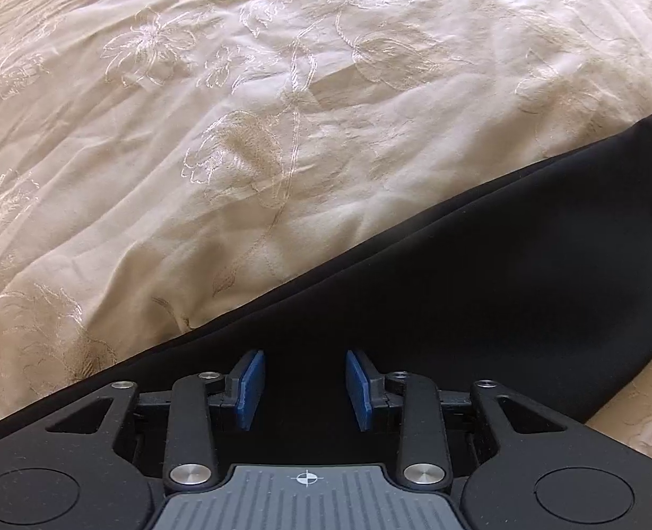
<question>Give a pixel on a cream bedspread, and its distance along the optical axis in millimeters.</question>
<answer>[204, 125], 180 mm</answer>
<question>Under 60 mm from the camera, the point at [2, 348]? Reply YES or NO.</question>
<answer>NO.</answer>
<question>For this image, determine the depth of the point at [21, 340]. (Unit: millimeters)</question>
<answer>It's about 143 mm away.</answer>
